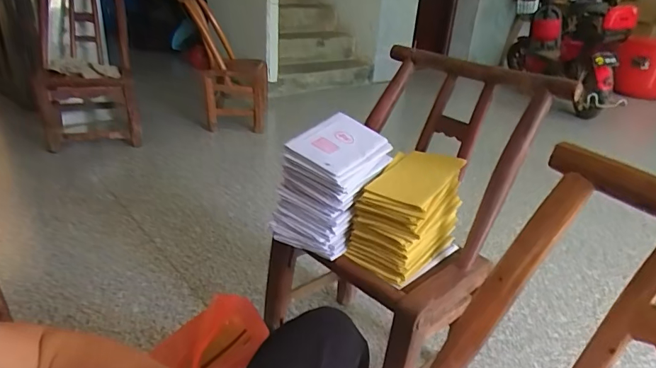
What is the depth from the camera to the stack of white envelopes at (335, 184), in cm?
90.1
